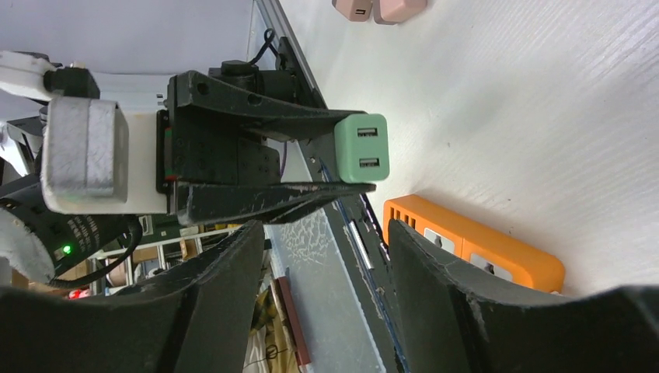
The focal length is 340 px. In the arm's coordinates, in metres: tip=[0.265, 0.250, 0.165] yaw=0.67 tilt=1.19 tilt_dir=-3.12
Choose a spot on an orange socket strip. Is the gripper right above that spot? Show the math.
Orange socket strip: pixel (536, 270)
Spot straight below the gripper: (542, 181)
Error right in the image ~ 0.019 m
Error up in the image ~ -0.050 m
Image right, in the arm's axes = (cos(yaw), sin(yaw)) = (cos(0.67), sin(0.67)) = (0.784, 0.621)
Image up, in the arm's axes = (-sin(yaw), cos(yaw)) = (-0.621, 0.784)
Move = error right * image right + error up * image up = 0.019 * (0.784, 0.621) + (-0.050) * (-0.621, 0.784) = (0.046, -0.027) m
New position = tip + move = (0.265, 0.250) + (0.046, -0.027) = (0.311, 0.223) m
Distance to move = sqrt(0.046**2 + (-0.027)**2) = 0.053 m
Lined up (within 0.02 m)? 0.053 >= 0.02, so no
